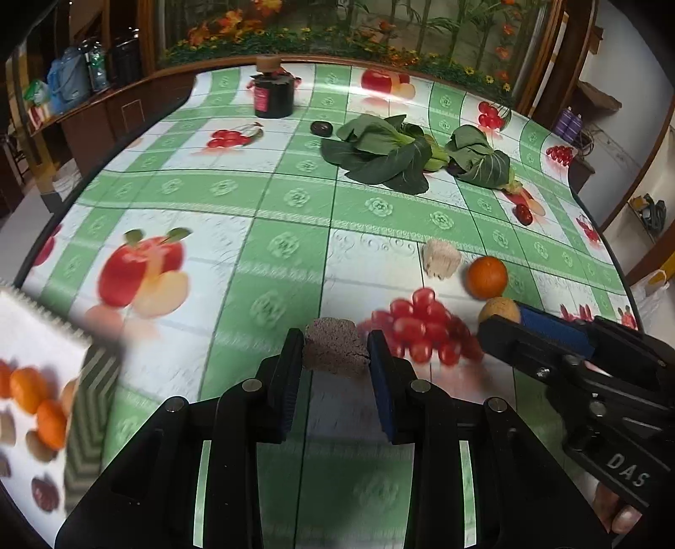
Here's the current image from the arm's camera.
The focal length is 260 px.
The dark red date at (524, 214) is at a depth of 23.5 cm.
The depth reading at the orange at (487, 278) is 15.3 cm.
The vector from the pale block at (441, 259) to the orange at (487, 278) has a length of 3.5 cm.
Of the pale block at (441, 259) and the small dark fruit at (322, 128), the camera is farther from the small dark fruit.
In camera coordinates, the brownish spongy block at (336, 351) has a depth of 10.7 cm.
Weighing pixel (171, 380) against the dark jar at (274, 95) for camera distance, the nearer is pixel (171, 380).
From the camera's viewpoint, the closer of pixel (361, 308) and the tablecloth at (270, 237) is pixel (361, 308).
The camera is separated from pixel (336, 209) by 20.5 cm.
